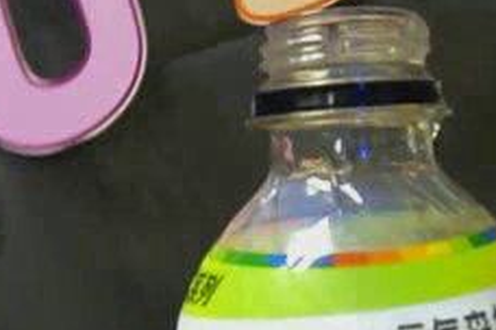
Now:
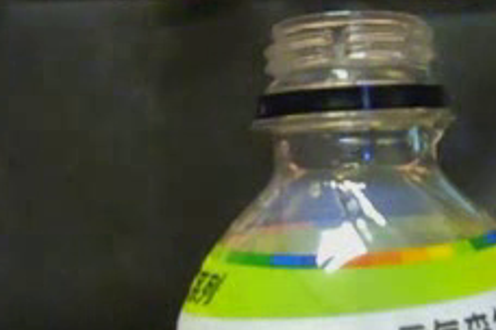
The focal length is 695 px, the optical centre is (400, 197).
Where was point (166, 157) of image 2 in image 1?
hidden
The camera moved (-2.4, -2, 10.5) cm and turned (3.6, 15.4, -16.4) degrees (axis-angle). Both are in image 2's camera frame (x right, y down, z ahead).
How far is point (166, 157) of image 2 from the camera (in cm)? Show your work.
Same point in image 1: hidden, so can't triangulate
Depth by eye ≈ 56.2 cm
